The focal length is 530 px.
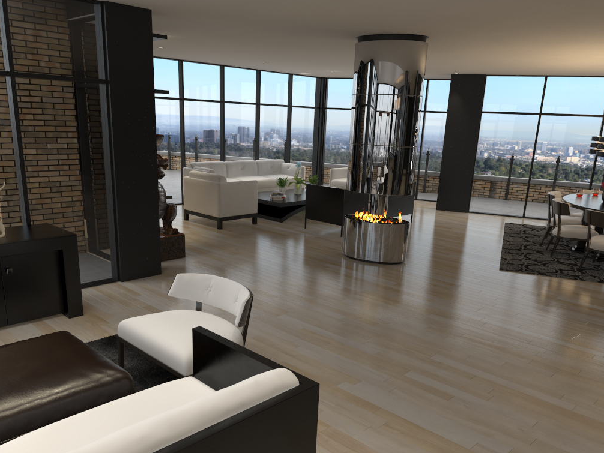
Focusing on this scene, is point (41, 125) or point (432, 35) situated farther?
point (432, 35)

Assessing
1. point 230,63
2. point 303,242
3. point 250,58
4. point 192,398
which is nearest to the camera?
point 192,398

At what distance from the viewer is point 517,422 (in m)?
3.21

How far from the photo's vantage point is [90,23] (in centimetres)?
517

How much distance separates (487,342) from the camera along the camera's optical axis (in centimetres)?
445

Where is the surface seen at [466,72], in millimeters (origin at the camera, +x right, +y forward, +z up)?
(3173, 10586, 2948)

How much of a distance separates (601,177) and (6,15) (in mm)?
10022

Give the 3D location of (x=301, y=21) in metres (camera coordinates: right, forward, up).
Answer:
(0.00, 5.78, 2.13)

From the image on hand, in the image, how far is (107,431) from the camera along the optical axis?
6.82 ft

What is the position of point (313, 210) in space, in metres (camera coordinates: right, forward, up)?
(0.18, 8.74, 0.25)

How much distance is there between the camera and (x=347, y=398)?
341 centimetres

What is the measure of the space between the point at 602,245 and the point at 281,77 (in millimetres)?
7928

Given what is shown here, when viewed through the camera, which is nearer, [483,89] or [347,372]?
[347,372]

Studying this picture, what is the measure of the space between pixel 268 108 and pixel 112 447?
11172mm

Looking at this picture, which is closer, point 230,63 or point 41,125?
point 41,125

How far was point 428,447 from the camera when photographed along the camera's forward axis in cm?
291

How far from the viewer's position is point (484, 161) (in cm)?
1108

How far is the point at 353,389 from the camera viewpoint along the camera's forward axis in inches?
140

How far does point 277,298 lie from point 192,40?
13.8 feet

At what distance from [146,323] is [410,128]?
4.28 metres

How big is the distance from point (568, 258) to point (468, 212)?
12.8 feet

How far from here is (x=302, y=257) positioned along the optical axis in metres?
7.01

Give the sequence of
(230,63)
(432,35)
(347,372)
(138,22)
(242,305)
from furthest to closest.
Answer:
1. (230,63)
2. (432,35)
3. (138,22)
4. (347,372)
5. (242,305)
